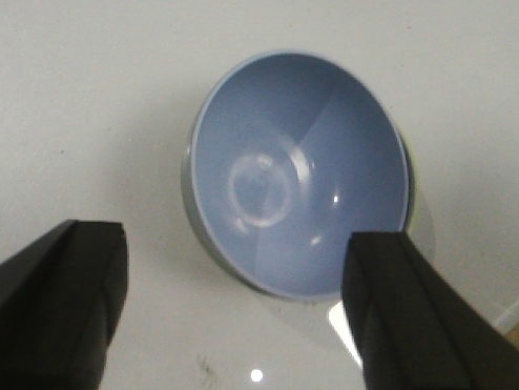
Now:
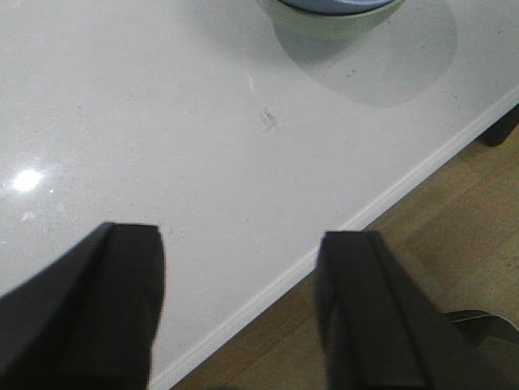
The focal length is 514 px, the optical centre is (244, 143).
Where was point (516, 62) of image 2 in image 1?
[492, 296]
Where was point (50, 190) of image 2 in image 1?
out of view
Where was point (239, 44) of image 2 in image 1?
[177, 255]
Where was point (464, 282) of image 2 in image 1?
hidden
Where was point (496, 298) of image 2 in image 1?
hidden
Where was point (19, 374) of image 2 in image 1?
on the gripper
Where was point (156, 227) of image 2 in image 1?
on the gripper
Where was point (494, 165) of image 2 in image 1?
hidden
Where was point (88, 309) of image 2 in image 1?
on the gripper
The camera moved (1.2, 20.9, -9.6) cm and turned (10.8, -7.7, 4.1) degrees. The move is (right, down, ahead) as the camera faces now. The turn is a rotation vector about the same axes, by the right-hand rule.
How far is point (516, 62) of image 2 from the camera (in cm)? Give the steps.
In image 1: (492, 296)
Lens distortion: small
Corrected for the turn = (492, 296) rotated by (-10.8, 7.7, -4.1) degrees = (625, 403)
Disparity in y = 403 - 62 = 341 px
Pixels from centre = 403 - 143 = 260 px
Depth = (focal length · move down - pixels from centre · move ahead) / disparity = (514 · 20.9 - 260 · (-9.6)) / 341 = (10742.6 - (-2496)) / 341 = 13238.6 / 341 = 38.8 cm
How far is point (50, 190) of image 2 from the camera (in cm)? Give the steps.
In image 1: out of view, so can't triangulate
Estimated depth ≈ 35.2 cm
